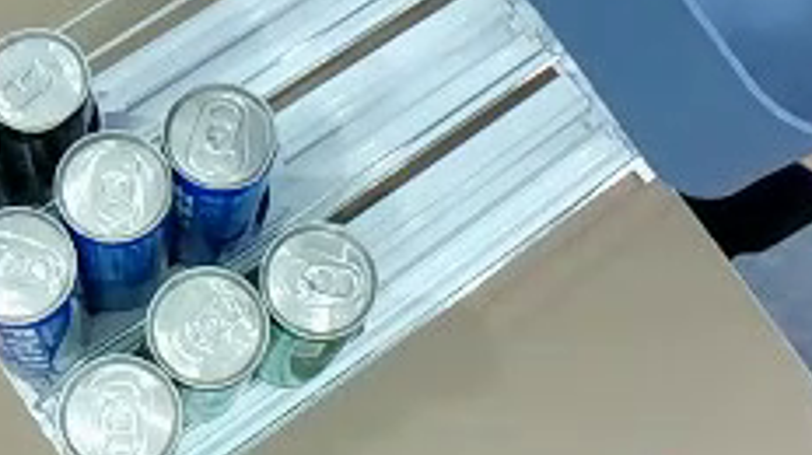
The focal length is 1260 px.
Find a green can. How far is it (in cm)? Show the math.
Pixel: (316, 278)
Edges: (267, 306), (369, 306)
Apparent size = 369 − 267 = 102 px
Physical size ≈ 4.3 cm
Distance from the camera = focal length × physical size ÷ apparent size = 1260 × 4.3 ÷ 102 = 53.1 cm
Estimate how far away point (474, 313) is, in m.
0.680
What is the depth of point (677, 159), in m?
0.457
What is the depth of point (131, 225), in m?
0.537
